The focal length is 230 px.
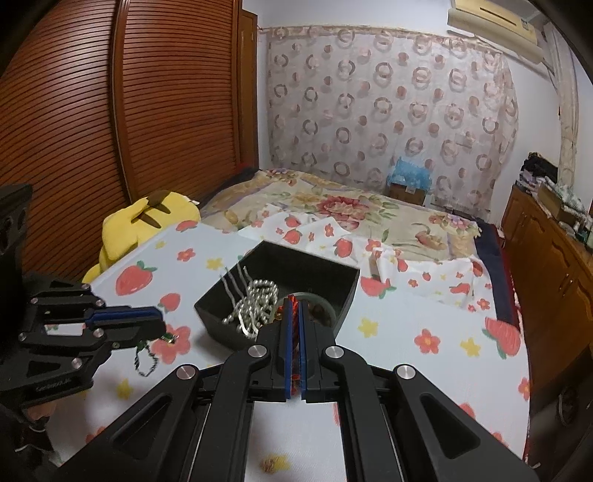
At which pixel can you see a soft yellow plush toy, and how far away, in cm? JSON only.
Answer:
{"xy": [137, 226], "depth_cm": 58.2}

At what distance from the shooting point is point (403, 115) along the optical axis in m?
1.491

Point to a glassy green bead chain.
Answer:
(145,358)

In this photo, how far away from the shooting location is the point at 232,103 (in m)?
1.065

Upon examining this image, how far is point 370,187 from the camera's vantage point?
1.969m

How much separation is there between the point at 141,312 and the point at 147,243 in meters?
0.335

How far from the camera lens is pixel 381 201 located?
3.875 feet

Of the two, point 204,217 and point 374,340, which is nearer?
point 374,340

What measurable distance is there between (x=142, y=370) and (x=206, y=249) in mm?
231

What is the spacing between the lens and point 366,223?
101.7 cm

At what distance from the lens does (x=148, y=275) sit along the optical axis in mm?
317

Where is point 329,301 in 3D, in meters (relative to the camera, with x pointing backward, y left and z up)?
(-0.274, -0.042, -0.063)

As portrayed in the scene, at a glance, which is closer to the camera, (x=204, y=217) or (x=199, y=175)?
(x=204, y=217)

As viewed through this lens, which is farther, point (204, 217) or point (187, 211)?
point (204, 217)

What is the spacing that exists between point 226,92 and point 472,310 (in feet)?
4.884

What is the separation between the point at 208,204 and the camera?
1.023 meters

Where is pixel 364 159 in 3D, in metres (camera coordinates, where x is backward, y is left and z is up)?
(-1.859, -0.617, 0.802)

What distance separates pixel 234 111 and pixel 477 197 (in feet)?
6.433

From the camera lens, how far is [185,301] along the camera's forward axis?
0.278 meters
